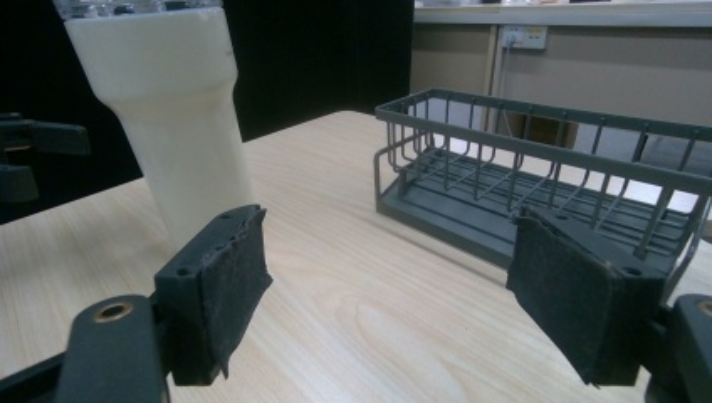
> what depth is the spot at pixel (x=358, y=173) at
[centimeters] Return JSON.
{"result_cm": 45.1}
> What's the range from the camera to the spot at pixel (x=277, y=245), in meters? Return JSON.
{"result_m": 0.330}
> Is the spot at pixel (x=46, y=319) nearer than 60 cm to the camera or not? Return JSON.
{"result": true}
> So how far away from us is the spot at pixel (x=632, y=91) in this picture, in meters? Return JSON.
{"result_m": 1.290}
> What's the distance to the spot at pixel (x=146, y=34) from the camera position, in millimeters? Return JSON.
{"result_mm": 214}
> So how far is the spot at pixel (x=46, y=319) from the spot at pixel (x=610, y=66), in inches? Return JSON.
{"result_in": 65.0}
